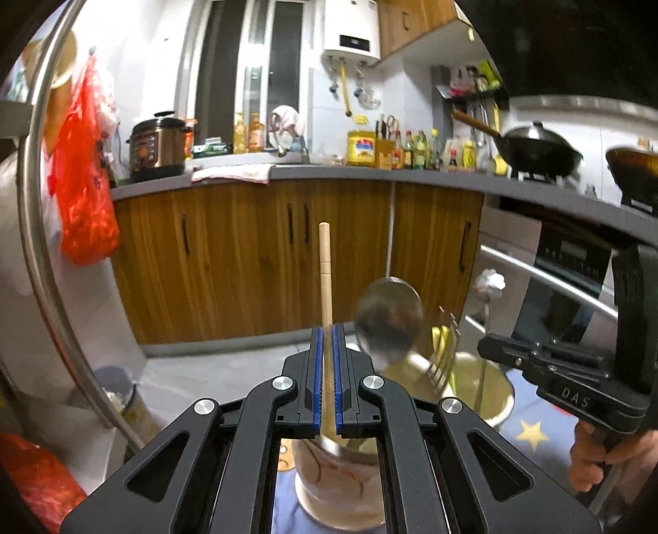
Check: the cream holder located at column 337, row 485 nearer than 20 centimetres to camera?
Yes.

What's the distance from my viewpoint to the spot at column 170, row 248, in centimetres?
That's 81.7 centimetres.

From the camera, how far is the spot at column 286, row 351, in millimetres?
About 1114 millimetres from the camera.

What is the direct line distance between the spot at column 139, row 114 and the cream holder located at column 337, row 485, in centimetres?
I get 156.5 centimetres.

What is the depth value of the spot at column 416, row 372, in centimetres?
Close to 13.1 centimetres.

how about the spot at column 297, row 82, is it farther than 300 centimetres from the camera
No.

